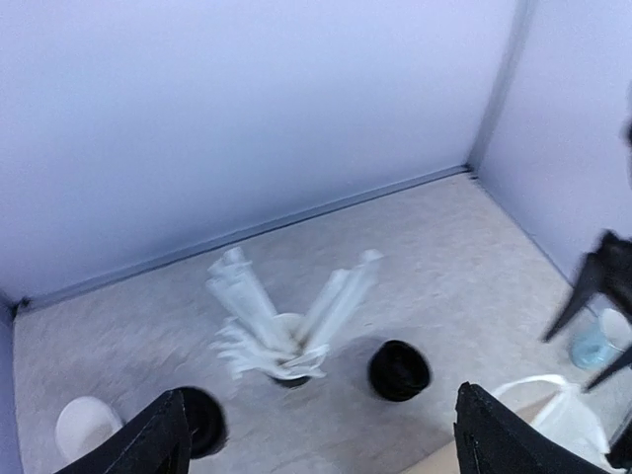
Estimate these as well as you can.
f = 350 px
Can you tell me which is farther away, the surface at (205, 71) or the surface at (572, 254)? It's the surface at (572, 254).
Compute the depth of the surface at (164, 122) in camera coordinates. Around 18.4 inches.
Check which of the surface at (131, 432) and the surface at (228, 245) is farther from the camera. The surface at (228, 245).
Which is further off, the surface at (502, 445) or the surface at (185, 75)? I think the surface at (185, 75).
